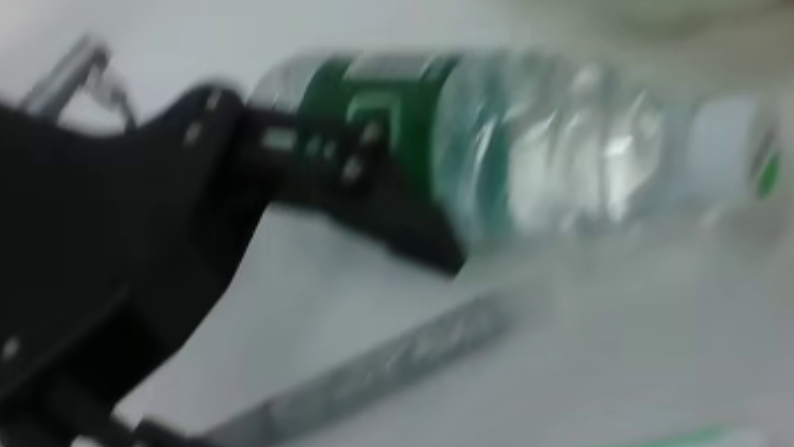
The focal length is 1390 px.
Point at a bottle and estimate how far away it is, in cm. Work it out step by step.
Location: (532, 144)
Edges: (513, 50), (518, 237)
Size in pixels = sqrt((518 - 513)**2 + (237 - 50)**2) = 187 px
True size ~ 5.7 cm
Depth = focal length * true size / size in pixels = 1390 * 5.7 / 187 = 42.4 cm
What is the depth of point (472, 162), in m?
0.418
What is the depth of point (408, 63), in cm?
44.3
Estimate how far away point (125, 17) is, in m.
0.630
